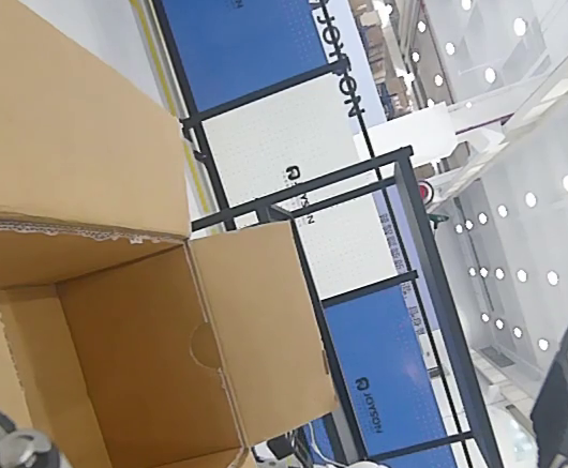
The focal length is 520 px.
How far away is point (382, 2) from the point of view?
630.8 cm

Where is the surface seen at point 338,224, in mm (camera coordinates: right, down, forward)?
(347, -59, 3328)

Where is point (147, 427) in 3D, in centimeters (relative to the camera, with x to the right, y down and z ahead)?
(-14.7, 20.6, 53.3)

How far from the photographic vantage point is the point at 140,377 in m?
0.54

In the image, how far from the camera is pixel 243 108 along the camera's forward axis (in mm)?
3461

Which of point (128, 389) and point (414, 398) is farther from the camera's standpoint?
point (414, 398)

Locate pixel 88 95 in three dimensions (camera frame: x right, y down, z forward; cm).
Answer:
(-13.4, -9.4, 37.3)

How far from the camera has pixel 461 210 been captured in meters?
6.76

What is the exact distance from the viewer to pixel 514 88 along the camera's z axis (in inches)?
215.47

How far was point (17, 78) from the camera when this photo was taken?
29.8cm

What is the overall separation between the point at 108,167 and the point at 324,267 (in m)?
2.99

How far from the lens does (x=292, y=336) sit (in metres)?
0.56

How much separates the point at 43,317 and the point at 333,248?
113.03 inches

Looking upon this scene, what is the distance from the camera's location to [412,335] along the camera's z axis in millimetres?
3230

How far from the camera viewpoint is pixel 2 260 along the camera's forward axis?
37.6 cm

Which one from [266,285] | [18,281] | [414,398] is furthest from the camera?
[414,398]

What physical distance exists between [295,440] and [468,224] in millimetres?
6440

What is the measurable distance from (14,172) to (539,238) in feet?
22.16

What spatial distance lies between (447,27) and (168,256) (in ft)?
21.68

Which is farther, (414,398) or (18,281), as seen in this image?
(414,398)

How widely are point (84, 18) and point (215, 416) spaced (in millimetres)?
2521

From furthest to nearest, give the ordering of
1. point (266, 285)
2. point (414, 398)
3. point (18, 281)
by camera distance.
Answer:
point (414, 398) > point (266, 285) > point (18, 281)
